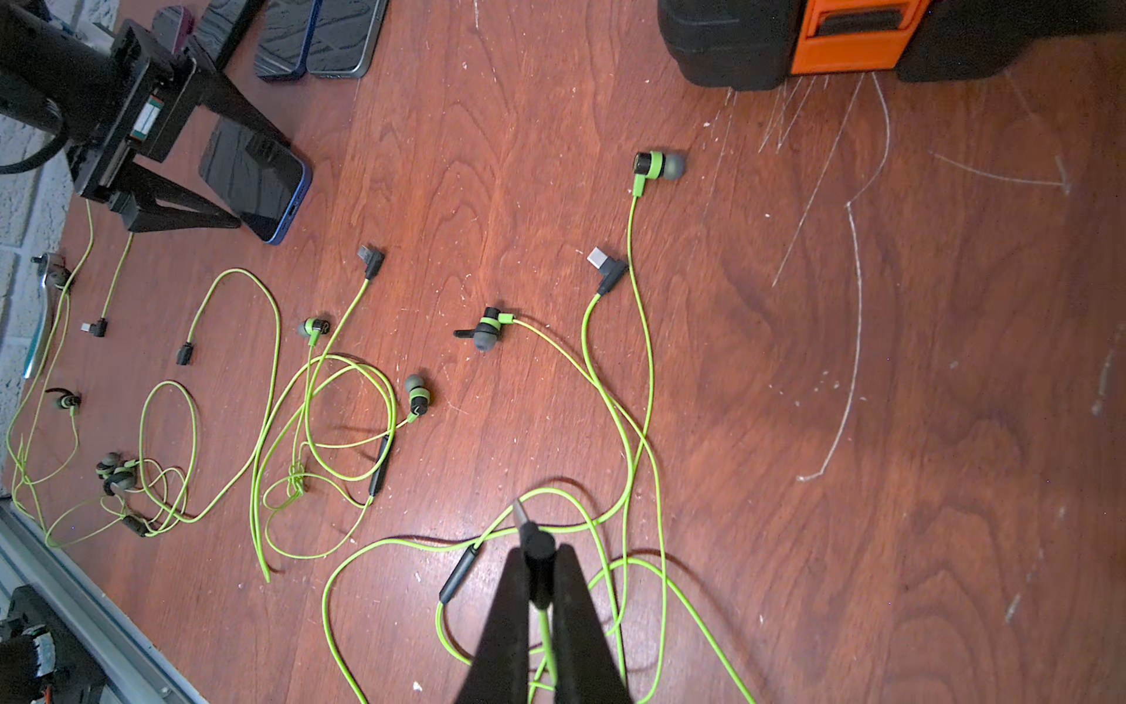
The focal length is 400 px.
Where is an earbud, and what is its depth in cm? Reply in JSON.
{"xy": [654, 165], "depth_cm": 19.3}
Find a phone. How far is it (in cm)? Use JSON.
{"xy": [255, 174], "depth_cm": 33.0}
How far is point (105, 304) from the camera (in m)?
0.438
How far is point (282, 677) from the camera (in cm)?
27.0
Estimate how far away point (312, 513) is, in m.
0.275
